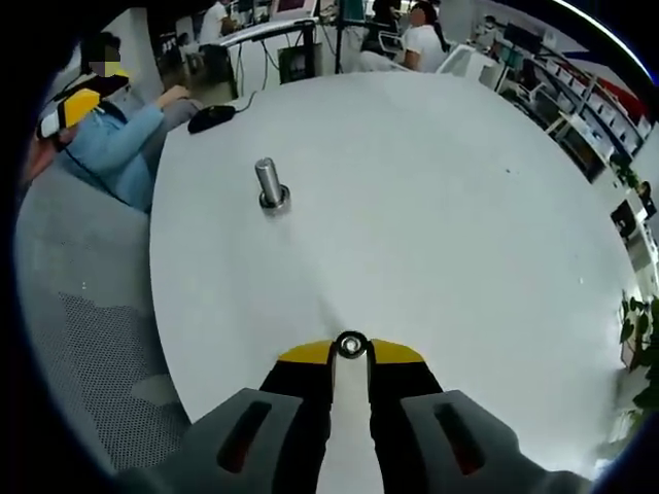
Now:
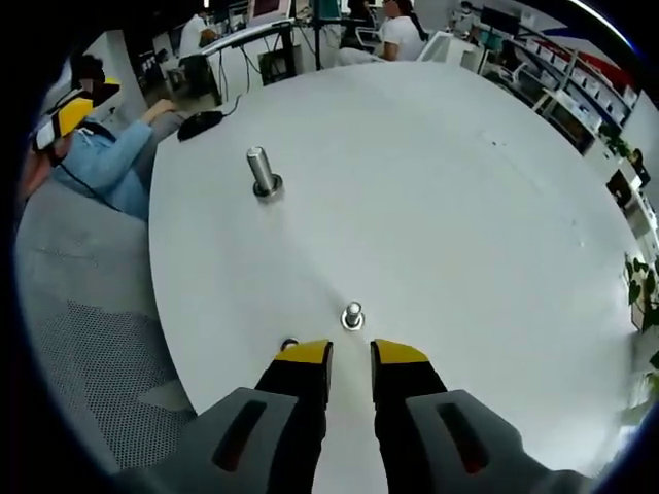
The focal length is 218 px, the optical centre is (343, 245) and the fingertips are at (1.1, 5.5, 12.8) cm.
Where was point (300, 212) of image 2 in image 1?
[305, 227]
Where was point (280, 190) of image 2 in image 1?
[287, 202]
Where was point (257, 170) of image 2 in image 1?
[265, 181]
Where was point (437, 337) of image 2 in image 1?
[437, 348]
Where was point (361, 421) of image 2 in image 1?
[357, 427]
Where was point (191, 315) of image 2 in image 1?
[188, 319]
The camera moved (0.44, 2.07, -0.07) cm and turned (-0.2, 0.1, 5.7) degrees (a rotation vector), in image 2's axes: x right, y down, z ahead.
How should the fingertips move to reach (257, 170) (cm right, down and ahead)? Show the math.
Match in image 1: (265, 181)
Lens distortion: too large to triangulate
Depth by eye ≈ 20.3 cm
Right of the camera ≈ -8.9 cm
Down from the camera ≈ -7.8 cm
Offset = (right, down, depth) − fingertips = (-8.9, -7.8, 20.3) − (1.1, 5.5, 12.8) = (-10.0, -13.3, 7.5) cm
Between the fingers? no
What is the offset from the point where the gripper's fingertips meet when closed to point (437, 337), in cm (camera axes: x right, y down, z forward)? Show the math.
Match in image 1: (437, 348)
Lens distortion: too large to triangulate
Depth by eye ≈ 17.1 cm
Right of the camera ≈ 8.4 cm
Down from the camera ≈ 8.2 cm
Offset = (right, down, depth) − fingertips = (8.4, 8.2, 17.1) − (1.1, 5.5, 12.8) = (7.3, 2.7, 4.3) cm
Between the fingers? no
